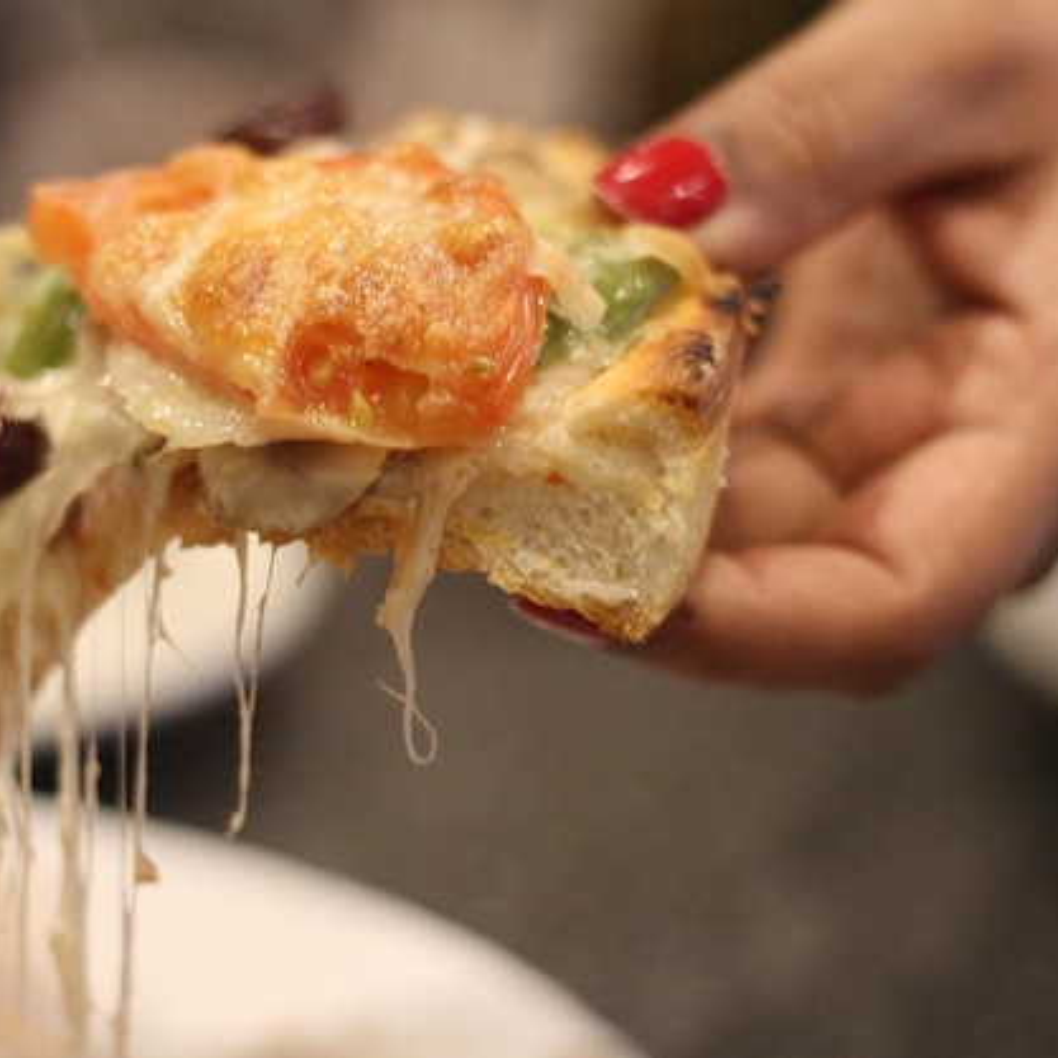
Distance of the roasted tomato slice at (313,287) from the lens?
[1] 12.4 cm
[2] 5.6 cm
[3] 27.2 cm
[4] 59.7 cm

3

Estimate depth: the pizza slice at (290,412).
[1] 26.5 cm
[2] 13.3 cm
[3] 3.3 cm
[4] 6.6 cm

1

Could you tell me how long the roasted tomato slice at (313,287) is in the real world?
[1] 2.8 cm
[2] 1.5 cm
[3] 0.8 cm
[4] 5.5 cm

4

